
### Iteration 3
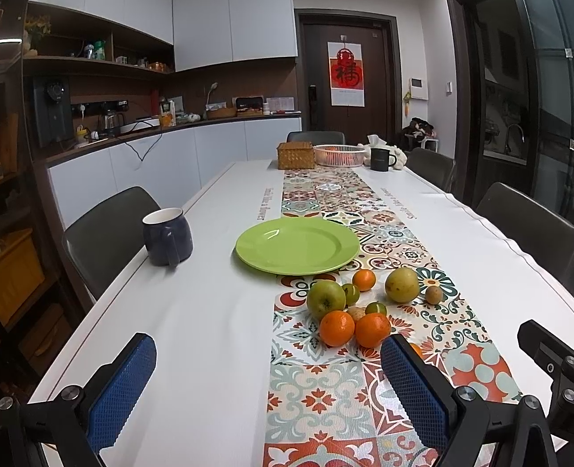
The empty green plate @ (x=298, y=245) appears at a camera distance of 502 millimeters.
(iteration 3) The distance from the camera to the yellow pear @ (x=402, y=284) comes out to 330 millimeters.
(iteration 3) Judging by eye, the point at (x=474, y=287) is 370 millimeters from the camera.

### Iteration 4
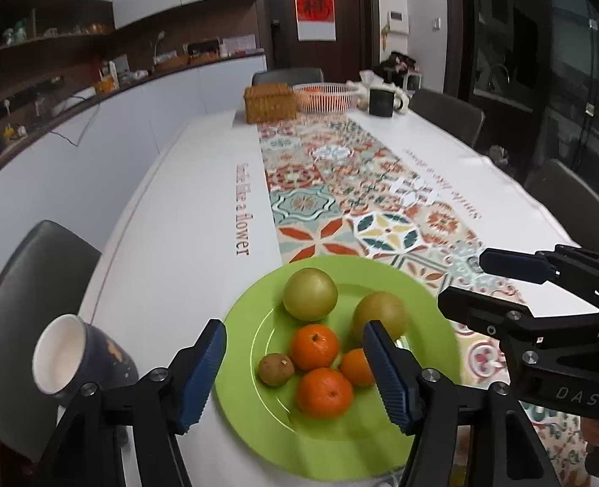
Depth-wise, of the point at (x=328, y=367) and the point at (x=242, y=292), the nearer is the point at (x=328, y=367).
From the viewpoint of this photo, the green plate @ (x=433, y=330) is 212 millimeters away.
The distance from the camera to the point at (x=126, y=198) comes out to 1156 millimeters.
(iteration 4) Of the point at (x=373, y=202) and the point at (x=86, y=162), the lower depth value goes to the point at (x=373, y=202).
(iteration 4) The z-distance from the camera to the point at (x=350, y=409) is 176 millimeters.

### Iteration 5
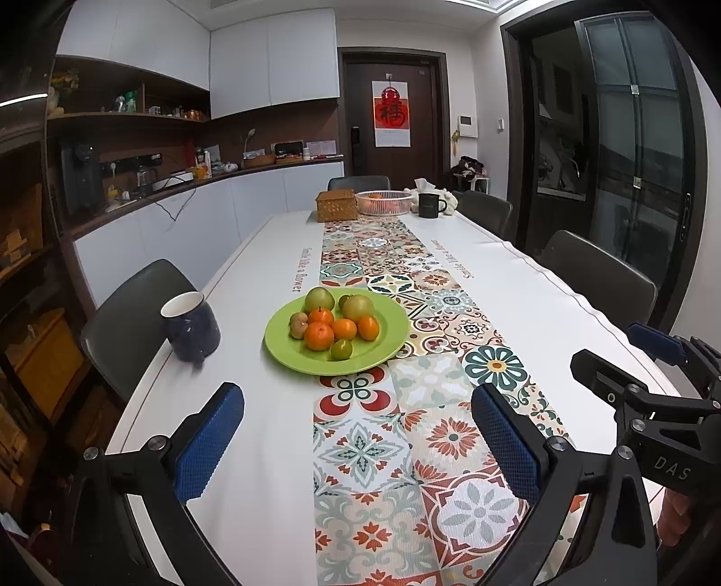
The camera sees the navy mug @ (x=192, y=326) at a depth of 353 millimeters.

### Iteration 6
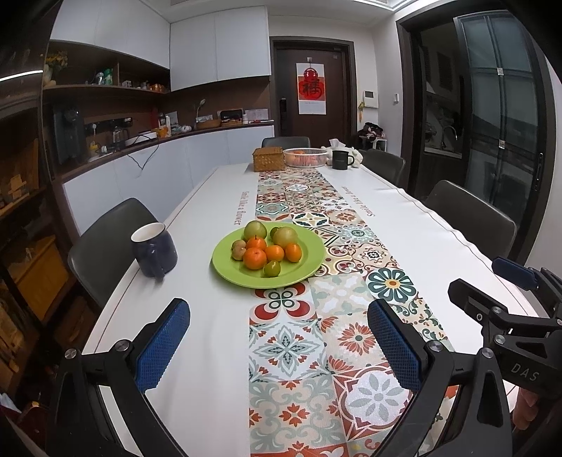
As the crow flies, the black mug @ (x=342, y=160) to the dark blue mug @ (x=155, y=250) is 975 millimeters.
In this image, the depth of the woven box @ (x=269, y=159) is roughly 1038 millimeters.
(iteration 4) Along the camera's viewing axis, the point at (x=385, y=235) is 336 millimeters out.
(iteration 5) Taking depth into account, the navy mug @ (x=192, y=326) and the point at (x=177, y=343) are 36 millimeters apart.
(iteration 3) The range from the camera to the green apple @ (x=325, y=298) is 312 millimeters.
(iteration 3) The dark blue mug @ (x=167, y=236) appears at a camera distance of 422 millimeters.
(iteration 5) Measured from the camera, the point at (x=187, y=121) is 1427 millimeters away.
